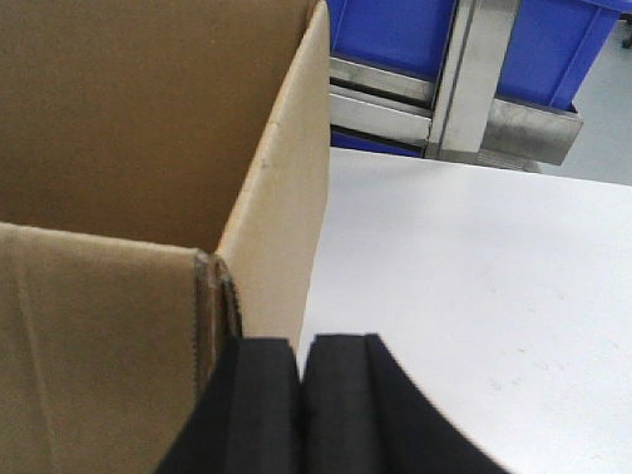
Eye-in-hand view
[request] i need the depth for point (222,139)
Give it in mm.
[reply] roughly 429mm
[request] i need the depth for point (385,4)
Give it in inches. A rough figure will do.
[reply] roughly 30in
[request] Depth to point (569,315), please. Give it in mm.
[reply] roughly 559mm
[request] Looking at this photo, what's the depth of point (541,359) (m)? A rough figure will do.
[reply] roughly 0.51m
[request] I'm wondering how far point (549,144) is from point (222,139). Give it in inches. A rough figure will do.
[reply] roughly 22in
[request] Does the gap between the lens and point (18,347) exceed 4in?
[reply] yes
